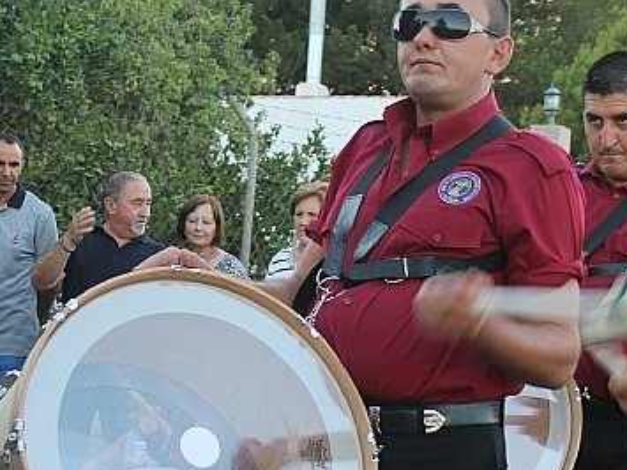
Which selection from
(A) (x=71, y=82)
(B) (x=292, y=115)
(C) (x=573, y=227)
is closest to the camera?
(C) (x=573, y=227)

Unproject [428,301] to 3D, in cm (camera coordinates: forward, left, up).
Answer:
(257, -20, -12)

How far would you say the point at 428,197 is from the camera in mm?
3148

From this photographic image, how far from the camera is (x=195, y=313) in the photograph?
3.18m

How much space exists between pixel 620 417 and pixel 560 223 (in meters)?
1.47

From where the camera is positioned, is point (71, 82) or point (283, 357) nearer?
point (283, 357)

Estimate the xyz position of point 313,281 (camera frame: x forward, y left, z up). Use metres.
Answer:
(3.68, 0.00, -0.12)

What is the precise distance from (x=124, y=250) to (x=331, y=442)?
15.7 feet

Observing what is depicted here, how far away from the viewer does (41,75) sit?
10.2 metres

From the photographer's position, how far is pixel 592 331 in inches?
116

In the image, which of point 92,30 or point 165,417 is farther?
point 92,30

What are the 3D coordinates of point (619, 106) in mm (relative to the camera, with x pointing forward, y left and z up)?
(4615, -955, 400)

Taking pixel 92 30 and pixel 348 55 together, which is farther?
pixel 348 55

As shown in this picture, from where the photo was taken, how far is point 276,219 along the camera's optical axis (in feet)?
41.7

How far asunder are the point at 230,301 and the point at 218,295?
0.10 ft

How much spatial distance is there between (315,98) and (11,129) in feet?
52.8

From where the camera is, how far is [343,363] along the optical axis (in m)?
3.24

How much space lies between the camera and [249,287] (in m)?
3.18

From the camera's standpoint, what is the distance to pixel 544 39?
3942 cm

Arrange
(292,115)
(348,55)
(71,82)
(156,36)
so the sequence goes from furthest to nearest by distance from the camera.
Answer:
(348,55)
(292,115)
(156,36)
(71,82)

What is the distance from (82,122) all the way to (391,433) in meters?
7.77

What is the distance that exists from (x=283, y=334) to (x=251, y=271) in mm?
9504

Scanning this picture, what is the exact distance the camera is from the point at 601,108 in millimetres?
4645
